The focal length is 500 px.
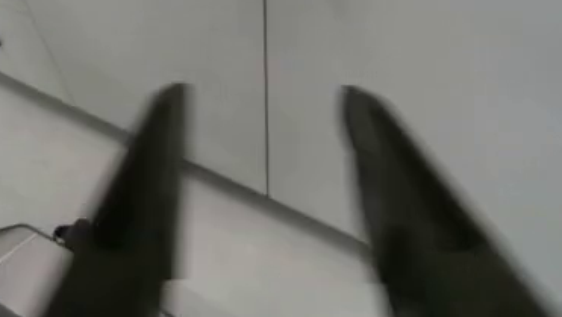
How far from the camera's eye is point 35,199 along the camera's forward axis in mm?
908

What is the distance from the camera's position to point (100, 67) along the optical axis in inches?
28.93

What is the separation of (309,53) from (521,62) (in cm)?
19.0

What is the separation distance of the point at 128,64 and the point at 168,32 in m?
0.135

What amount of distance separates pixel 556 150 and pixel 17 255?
0.599 m

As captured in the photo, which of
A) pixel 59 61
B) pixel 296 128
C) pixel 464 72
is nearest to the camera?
pixel 464 72

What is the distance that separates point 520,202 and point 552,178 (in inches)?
2.24

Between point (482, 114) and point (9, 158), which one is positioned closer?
point (482, 114)

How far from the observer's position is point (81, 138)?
97.4cm

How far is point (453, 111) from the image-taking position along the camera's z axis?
484 mm

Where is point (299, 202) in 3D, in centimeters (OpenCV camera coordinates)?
(2.5, 6.7, 78.9)

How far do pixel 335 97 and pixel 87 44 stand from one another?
395mm

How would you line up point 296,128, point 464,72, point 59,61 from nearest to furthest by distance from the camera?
1. point 464,72
2. point 296,128
3. point 59,61

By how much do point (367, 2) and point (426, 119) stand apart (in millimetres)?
145

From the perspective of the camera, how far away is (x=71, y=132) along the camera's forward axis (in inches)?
38.71

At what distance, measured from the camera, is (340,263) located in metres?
0.845

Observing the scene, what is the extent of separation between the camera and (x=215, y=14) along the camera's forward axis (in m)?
0.518

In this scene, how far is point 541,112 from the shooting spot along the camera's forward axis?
0.443 m

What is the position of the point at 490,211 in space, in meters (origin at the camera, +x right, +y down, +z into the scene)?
(0.230, 0.057, 0.585)

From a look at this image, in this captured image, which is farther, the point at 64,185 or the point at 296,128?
the point at 64,185

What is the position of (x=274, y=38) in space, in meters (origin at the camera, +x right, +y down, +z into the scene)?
(-0.008, -0.125, 0.509)

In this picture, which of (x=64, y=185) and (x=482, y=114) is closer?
(x=482, y=114)

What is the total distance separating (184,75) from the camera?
0.640 meters
